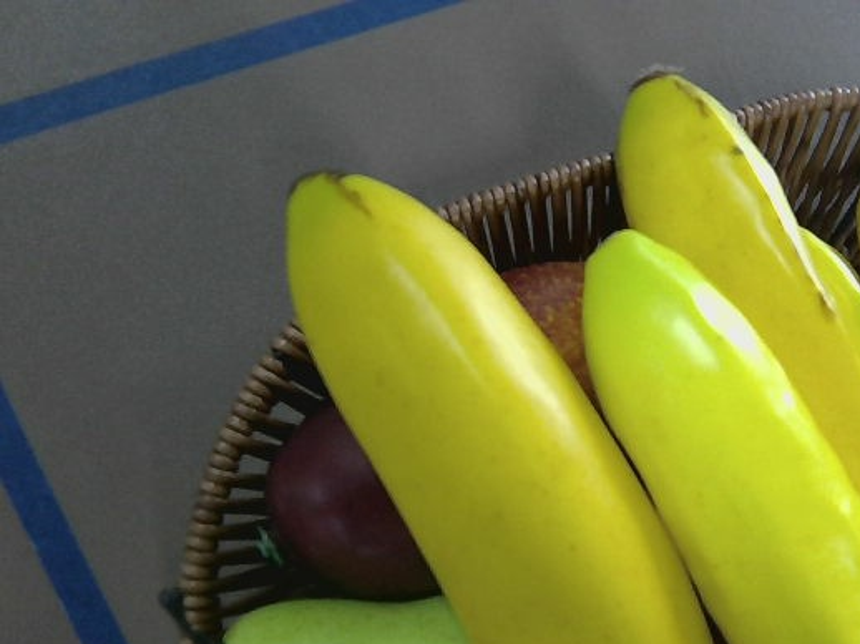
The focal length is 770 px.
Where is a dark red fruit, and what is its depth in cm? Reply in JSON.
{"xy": [337, 522], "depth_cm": 16.7}
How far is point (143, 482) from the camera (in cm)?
21.2
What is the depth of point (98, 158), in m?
0.21
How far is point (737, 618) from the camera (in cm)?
13.9
